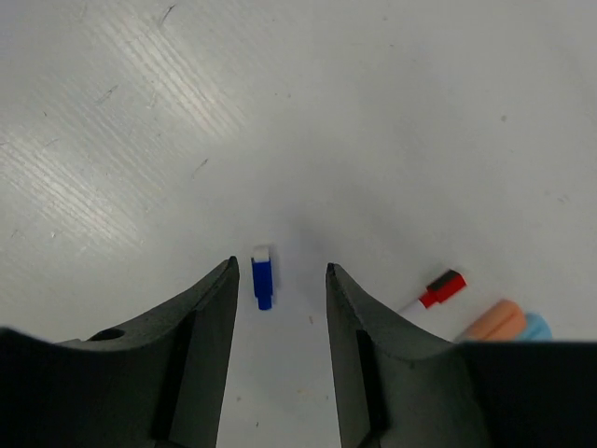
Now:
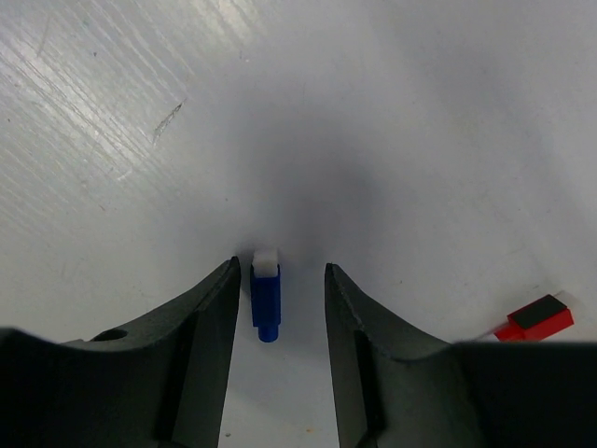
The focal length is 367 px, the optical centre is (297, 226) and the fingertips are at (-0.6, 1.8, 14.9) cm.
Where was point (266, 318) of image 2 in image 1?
[263, 291]
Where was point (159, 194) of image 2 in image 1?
[185, 214]
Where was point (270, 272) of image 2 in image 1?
[264, 258]
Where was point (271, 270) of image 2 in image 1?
[265, 256]
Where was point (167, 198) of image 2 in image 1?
[191, 215]
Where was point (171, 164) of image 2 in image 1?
[198, 194]
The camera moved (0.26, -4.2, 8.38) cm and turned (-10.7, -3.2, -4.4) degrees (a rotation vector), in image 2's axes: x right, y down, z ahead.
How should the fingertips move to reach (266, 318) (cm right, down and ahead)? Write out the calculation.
In image 1: (263, 291)
Lens distortion: small
With the camera's turn undone = (263, 291) rotated by (10.7, 3.2, 4.4) degrees = (282, 220)
Shift in y = 220 - 318 = -98 px
Pixels from centre = 220 - 226 = -6 px
Depth = (focal length * move down - pixels from centre * move ahead) / shift = (367 * (-4.2) - (-6) * 8.38) / (-98) = (-1541.4 - (-50.28)) / (-98) = -1491.12 / (-98) = 15.2 cm
Right of the camera = (x - centre x) * depth / focal length = (266 - 297) * 15.2 / 367 = -1.3 cm
Down from the camera = (y - centre y) * depth / focal length = (318 - 226) * 15.2 / 367 = 3.8 cm
Offset = (right, down, depth) - fingertips = (-1.3, 3.8, 15.2) - (-0.6, 1.8, 14.9) = (-0.7, 2.0, 0.3) cm
Between the fingers? maybe
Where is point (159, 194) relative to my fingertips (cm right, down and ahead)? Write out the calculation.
In image 1: (185, 214)
Lens distortion: small
With the camera's turn undone = (185, 214) rotated by (10.7, 3.2, 4.4) degrees = (208, 137)
Shift in y = 137 - 194 = -57 px
Pixels from centre = 137 - 226 = -89 px
Depth = (focal length * move down - pixels from centre * move ahead) / shift = (367 * (-4.2) - (-89) * 8.38) / (-57) = (-1541.4 - (-745.82)) / (-57) = -795.58 / (-57) = 14.0 cm
Right of the camera = (x - centre x) * depth / focal length = (159 - 297) * 14.0 / 367 = -5.3 cm
Down from the camera = (y - centre y) * depth / focal length = (194 - 226) * 14.0 / 367 = -1.2 cm
Offset = (right, down, depth) - fingertips = (-5.3, -1.2, 14.0) - (-0.6, 1.8, 14.9) = (-4.7, -3.0, -0.9) cm
Between the fingers? no
